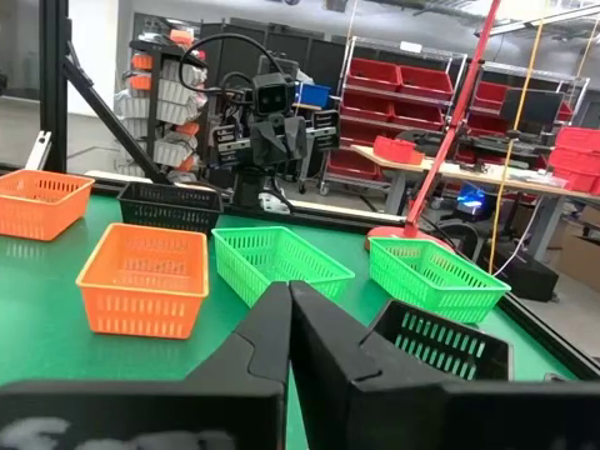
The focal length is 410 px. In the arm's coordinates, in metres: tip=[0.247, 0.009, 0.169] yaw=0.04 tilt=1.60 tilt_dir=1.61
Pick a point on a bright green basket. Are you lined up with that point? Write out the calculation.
Bright green basket: pixel (418, 280)
Where the gripper would land if lowered straight down: below the picture
Gap right in the picture ≈ 0.201 m
Gap up in the picture ≈ 0.312 m
Picture right, in the arm's axes = (cos(yaw), sin(yaw)) = (cos(0.04), sin(0.04)) = (0.999, 0.040)
Picture up, in the arm's axes = (-sin(yaw), cos(yaw)) = (-0.040, 0.999)
Move = gap right · picture right + gap up · picture up = 0.201 · (0.999, 0.040) + 0.312 · (-0.040, 0.999) = (0.188, 0.320) m
New position = tip + move = (0.247, 0.009) + (0.188, 0.320) = (0.435, 0.329) m
Distance to move = √(0.188² + 0.320²) = 0.371 m
Lined up (within 0.02 m)? 0.371 ≥ 0.02, so no
